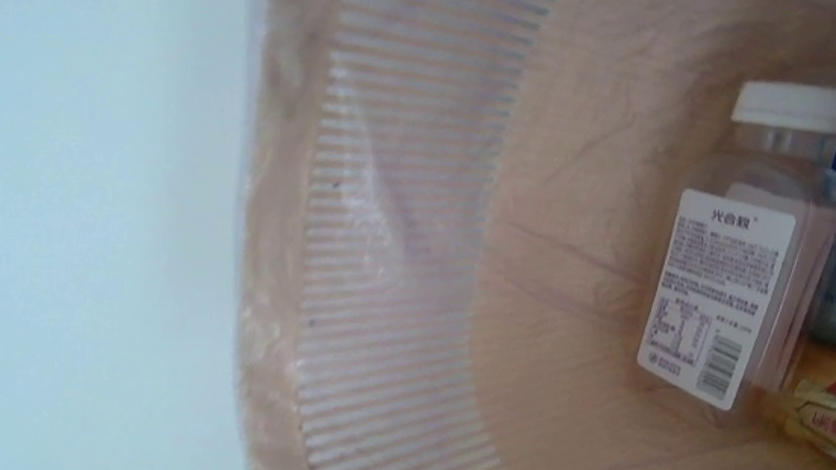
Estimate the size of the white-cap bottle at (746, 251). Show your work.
Physical size ~ 14.3 cm
Edges: (694, 395), (807, 84)
Size in the image = sqrt((807 - 694)**2 + (395 - 84)**2) = 331 px
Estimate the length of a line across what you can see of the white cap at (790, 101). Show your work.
Physical size ~ 1.8 cm
Edges: (787, 127), (793, 83)
Size in the image = sqrt((793 - 787)**2 + (127 - 83)**2) = 44 px
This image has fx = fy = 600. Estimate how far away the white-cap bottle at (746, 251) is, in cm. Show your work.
Depth = focal length * physical size / size in the image = 600 * 14.3 / 331 = 25.9 cm
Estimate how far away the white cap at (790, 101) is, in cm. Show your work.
Depth = focal length * physical size / size in the image = 600 * 1.8 / 44 = 24.5 cm
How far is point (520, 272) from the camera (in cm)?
27.2
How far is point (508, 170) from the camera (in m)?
0.24
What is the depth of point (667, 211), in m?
0.31
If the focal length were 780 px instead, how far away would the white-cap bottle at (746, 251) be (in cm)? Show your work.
Depth = focal length * physical size / size in the image = 780 * 14.3 / 331 = 33.7 cm
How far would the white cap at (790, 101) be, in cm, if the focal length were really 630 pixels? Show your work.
Depth = focal length * physical size / size in the image = 630 * 1.8 / 44 = 25.8 cm
